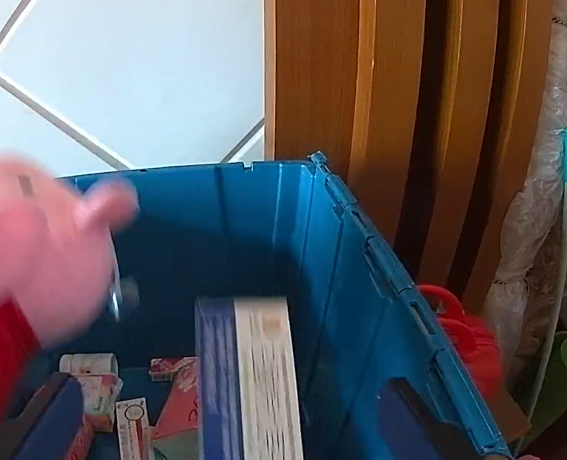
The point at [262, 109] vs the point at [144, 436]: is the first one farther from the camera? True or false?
true
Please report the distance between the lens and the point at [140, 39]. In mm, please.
553 mm
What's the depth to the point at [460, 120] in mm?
599 mm
